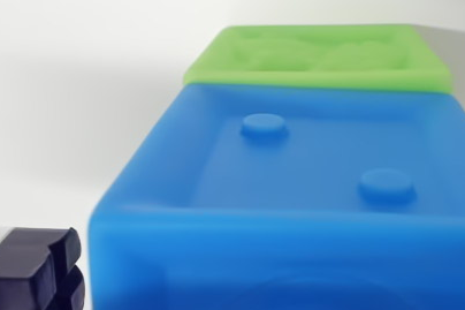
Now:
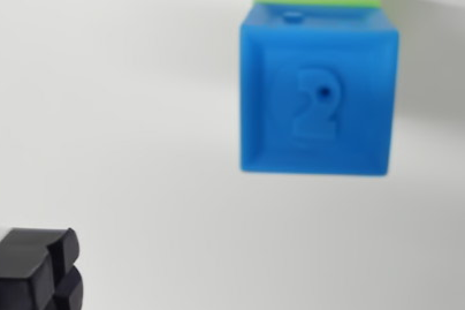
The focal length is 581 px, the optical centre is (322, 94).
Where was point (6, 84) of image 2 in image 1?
out of view
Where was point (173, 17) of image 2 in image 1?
[64, 83]
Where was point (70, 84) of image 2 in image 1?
out of view
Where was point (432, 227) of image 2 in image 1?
out of view
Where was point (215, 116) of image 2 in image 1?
hidden
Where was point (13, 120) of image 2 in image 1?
out of view
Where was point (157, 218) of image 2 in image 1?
out of view
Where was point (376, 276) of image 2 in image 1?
out of view
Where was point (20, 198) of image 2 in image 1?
out of view
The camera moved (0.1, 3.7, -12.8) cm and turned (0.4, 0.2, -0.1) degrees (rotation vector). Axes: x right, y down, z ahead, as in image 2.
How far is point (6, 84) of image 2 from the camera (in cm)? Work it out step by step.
Same point in image 1: out of view, so can't triangulate
Depth ≈ 30.8 cm
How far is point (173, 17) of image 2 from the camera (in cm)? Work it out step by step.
Same point in image 1: (64, 83)
Lens distortion: small
Corrected for the turn = (64, 83) rotated by (-0.4, -0.2, 0.1) degrees = (62, 87)
Disparity in x = 62 − 173 = -111 px
Pixels from centre = 62 − 322 = -260 px
Depth = (focal length × move right − pixels from centre × move ahead) / disparity = (581 × 0.1 − (-260) × (-12.8)) / (-111) = (58.1 − 3328) / (-111) = -3269.9 / (-111) = 29.5 cm
